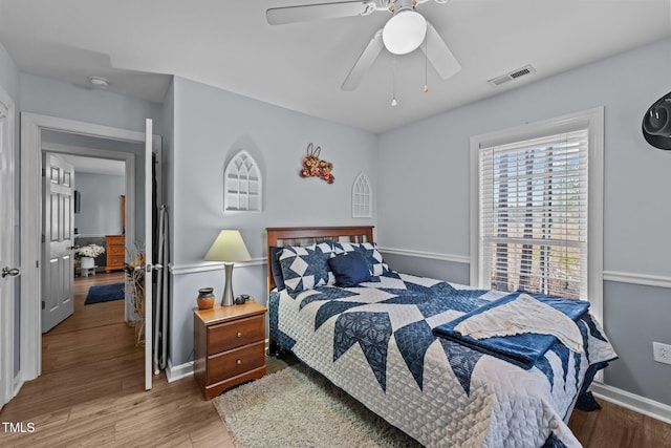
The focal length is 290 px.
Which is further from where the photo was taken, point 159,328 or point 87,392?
point 159,328

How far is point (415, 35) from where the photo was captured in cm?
137

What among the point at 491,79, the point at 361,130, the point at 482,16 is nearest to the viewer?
the point at 482,16

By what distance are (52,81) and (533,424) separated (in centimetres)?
396

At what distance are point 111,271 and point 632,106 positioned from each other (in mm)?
9048

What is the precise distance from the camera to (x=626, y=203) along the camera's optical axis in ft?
6.72

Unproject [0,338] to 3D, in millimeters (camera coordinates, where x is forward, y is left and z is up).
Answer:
(1943, 2274, -776)

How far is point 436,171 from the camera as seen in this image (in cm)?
327

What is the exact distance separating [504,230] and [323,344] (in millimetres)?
2013

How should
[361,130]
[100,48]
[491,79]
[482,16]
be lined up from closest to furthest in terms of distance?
[482,16] → [100,48] → [491,79] → [361,130]

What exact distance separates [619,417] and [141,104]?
463cm

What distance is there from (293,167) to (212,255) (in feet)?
4.33

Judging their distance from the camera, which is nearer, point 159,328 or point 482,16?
point 482,16

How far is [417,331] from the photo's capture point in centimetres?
166

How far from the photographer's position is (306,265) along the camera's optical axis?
2668 millimetres

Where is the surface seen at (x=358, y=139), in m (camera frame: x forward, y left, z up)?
(3.78, -0.30, 1.12)

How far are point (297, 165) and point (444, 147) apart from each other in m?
1.64

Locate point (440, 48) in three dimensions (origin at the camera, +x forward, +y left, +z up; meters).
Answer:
(1.59, -0.59, 0.97)

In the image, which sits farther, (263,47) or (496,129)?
(496,129)

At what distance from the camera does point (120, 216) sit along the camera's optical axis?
7.43 m

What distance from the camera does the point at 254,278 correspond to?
9.32ft

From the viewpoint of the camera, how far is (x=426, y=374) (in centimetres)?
145

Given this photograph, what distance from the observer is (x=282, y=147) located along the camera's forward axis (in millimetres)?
3066
